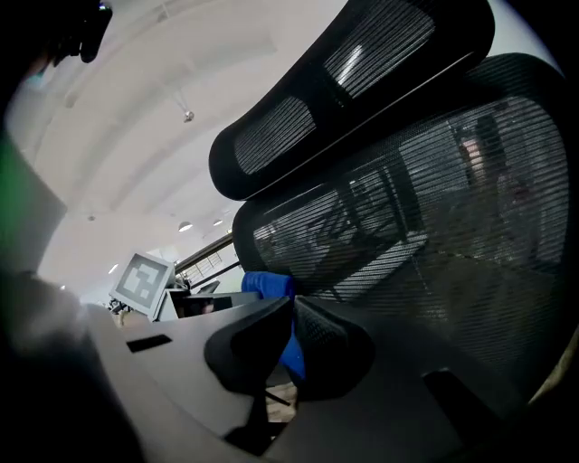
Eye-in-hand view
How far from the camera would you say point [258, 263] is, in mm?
238 millimetres.

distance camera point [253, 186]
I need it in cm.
18.6 centimetres.

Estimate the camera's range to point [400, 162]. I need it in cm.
8.9 centimetres.

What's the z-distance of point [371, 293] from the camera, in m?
0.127 metres.

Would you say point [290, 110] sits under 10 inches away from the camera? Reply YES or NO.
YES.

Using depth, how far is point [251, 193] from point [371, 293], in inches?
7.9 inches.

